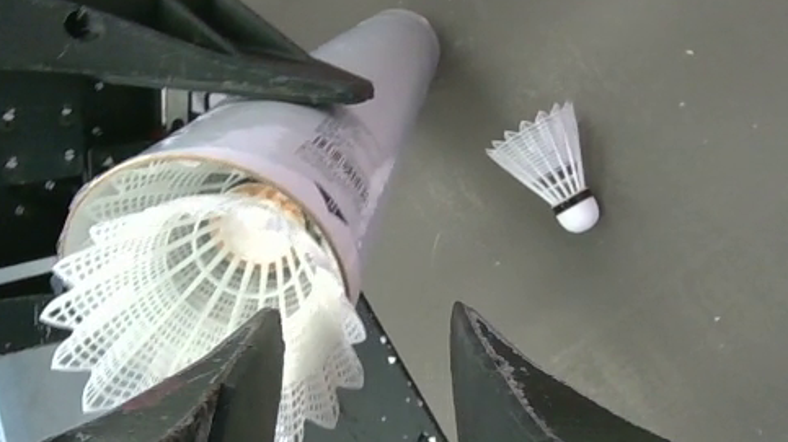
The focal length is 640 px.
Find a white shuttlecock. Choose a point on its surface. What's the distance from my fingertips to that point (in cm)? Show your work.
Where the fingertips would meet: pixel (367, 318), depth ≈ 14.9 cm
White shuttlecock: pixel (540, 154), depth ≈ 39.9 cm
Forward = object depth − fingertip depth = 39.9 − 14.9 = 25.0 cm
Right of the fingertips ≈ 10.2 cm
Down from the fingertips ≈ -6.9 cm
Straight-line distance = √(forward² + right² + down²) = √(25.0² + 10.2² + (-6.9)²) = 27.9 cm
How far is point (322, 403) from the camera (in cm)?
15.3
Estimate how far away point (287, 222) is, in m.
0.137
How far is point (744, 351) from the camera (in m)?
0.365
